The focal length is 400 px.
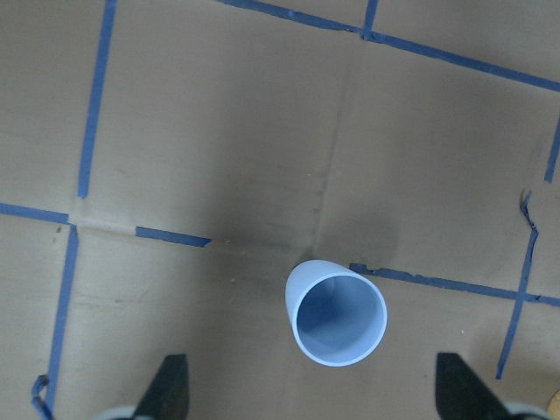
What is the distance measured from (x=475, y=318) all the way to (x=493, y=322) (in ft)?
0.075

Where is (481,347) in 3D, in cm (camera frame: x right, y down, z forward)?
(22.7, 15.9, 46.4)

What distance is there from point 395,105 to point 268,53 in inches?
5.53

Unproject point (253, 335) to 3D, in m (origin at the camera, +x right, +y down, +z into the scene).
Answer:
(-0.032, 0.133, 0.428)

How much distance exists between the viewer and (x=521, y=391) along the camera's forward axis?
0.477m

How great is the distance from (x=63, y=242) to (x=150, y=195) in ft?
0.310

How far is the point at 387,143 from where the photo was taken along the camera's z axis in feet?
1.393

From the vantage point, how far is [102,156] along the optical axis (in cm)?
38.9

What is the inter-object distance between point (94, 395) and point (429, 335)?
1.190 ft

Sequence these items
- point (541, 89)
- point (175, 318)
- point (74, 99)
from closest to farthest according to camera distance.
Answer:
point (74, 99)
point (175, 318)
point (541, 89)

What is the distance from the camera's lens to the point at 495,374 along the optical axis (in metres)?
0.470

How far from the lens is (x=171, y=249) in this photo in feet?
1.335

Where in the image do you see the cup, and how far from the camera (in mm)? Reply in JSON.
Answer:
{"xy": [335, 312], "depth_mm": 411}

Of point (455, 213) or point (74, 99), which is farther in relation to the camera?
point (455, 213)

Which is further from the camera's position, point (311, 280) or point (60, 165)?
point (60, 165)

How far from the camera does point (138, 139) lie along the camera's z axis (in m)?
0.392

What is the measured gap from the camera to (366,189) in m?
0.427

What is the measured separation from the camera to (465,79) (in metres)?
0.429
